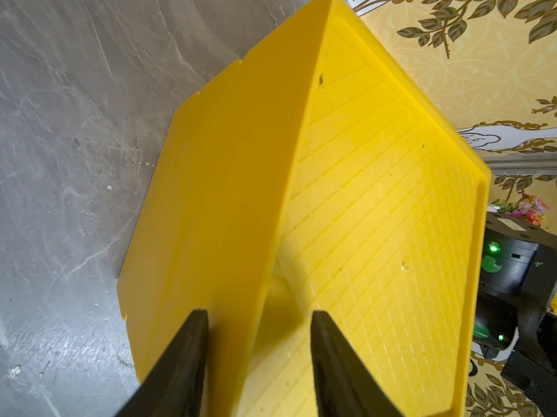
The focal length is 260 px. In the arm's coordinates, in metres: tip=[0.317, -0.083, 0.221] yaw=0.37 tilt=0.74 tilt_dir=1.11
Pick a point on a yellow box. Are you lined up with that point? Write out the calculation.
Yellow box: pixel (316, 202)
Going straight down, the gripper lands at: (255, 326)
Gap right in the picture ≈ 0.025 m
Gap up in the picture ≈ 0.043 m
Picture right, in the arm's axes = (cos(yaw), sin(yaw)) = (cos(0.37), sin(0.37)) = (0.932, 0.362)
Picture up, in the arm's axes = (-sin(yaw), cos(yaw)) = (-0.362, 0.932)
Move = gap right * picture right + gap up * picture up = 0.025 * (0.932, 0.362) + 0.043 * (-0.362, 0.932) = (0.008, 0.049) m
Target = tip + move = (0.317, -0.083) + (0.008, 0.049) = (0.325, -0.034) m
Distance to move = sqrt(0.008^2 + 0.049^2) = 0.050 m
Lined up (within 0.02 m)? 0.050 >= 0.02, so no
